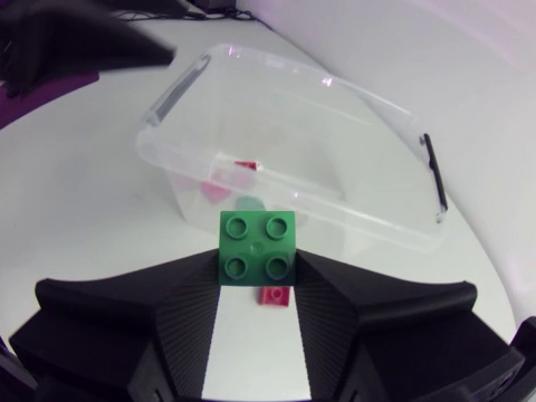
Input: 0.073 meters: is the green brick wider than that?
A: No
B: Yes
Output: A
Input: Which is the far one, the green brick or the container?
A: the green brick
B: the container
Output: B
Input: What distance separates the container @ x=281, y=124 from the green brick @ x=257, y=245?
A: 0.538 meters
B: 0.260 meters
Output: B
